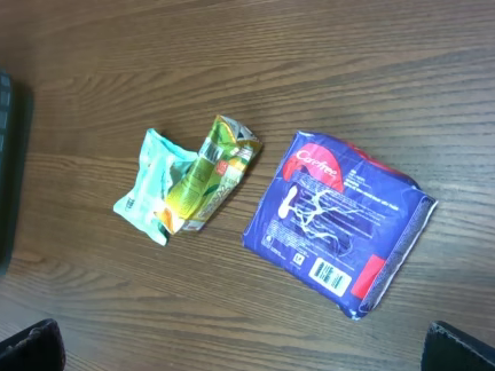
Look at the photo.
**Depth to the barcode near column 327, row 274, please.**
~31 cm

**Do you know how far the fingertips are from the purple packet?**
~23 cm

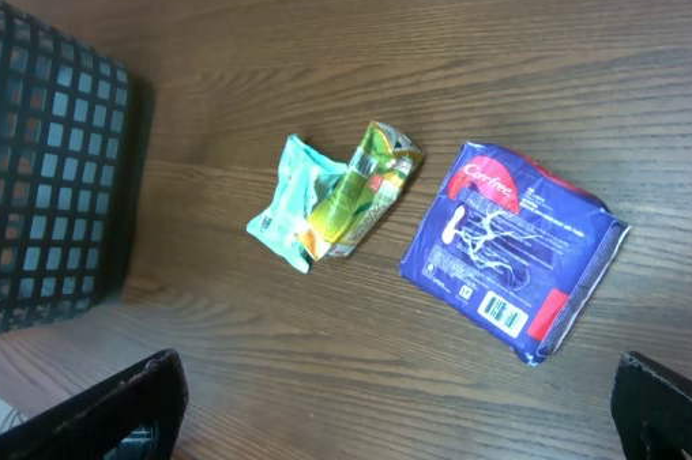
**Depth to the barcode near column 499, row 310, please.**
~31 cm

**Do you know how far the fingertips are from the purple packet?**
~24 cm

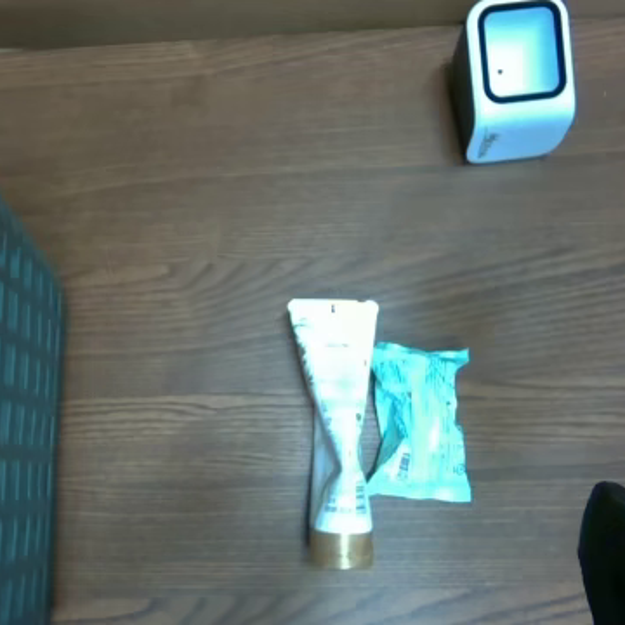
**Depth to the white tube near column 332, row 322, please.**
~47 cm

